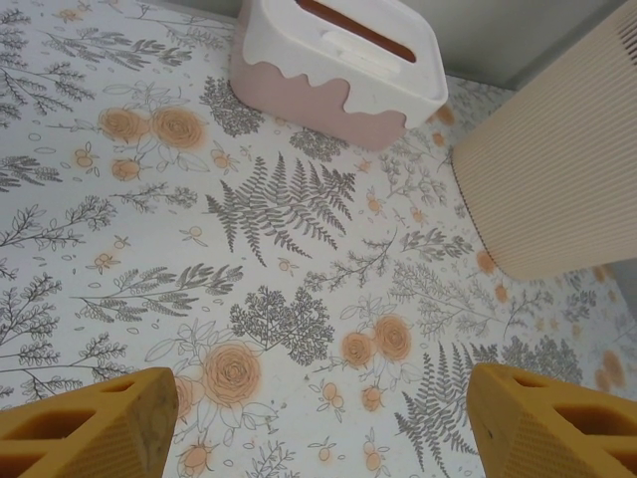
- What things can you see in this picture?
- A pink and white box with a slot in its top, a ribbed beige object, a floral-patterned surface and two yellow-orange gripper fingers are in view.
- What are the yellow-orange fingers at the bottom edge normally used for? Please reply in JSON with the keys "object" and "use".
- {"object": "gripper fingers", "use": "grasping and holding objects"}
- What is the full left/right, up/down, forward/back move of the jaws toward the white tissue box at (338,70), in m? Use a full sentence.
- Relative to the jaws and in their own frame, the white tissue box at (338,70) is 0.015 meters right, 0.060 meters up and 0.268 meters forward.
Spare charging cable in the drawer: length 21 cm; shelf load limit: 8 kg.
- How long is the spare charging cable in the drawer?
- The spare charging cable is 21 cm long.
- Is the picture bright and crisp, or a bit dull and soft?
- It is a bit dull and soft, with muted indoor-looking light.
